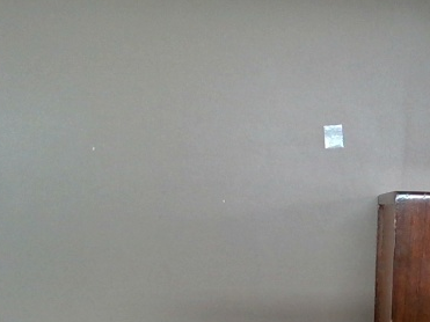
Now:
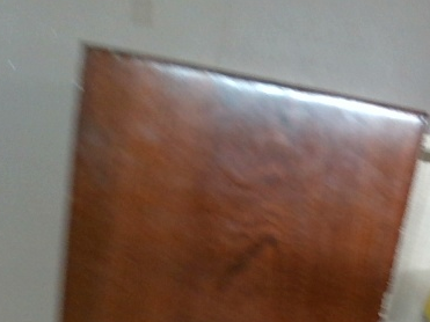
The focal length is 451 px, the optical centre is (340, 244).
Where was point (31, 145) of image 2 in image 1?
[245, 267]
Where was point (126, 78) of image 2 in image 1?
out of view
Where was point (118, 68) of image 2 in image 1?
[427, 207]
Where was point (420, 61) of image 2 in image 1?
out of view
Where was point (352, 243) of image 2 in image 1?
out of view
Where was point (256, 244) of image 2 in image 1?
out of view
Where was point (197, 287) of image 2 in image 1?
out of view
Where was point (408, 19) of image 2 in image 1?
out of view
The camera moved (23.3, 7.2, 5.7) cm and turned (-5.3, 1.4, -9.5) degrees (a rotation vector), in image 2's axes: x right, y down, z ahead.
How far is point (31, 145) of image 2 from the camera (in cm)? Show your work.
Same point in image 1: (245, 267)
Lens distortion: small
Without the rotation = (245, 267) rotated by (5.3, -1.4, 9.5) degrees = (234, 208)
Disparity in x = 234 - 31 = 203 px
Pixels from centre = 234 - 340 = -106 px
Depth = (focal length · move right - pixels from centre · move ahead) / disparity = (451 · 23.3 - (-106) · 5.7) / 203 = (10508.3 - (-604.2)) / 203 = 11112.5 / 203 = 54.7 cm
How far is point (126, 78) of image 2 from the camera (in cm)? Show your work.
Same point in image 1: out of view, so can't triangulate
Estimated depth ≈ 32.5 cm
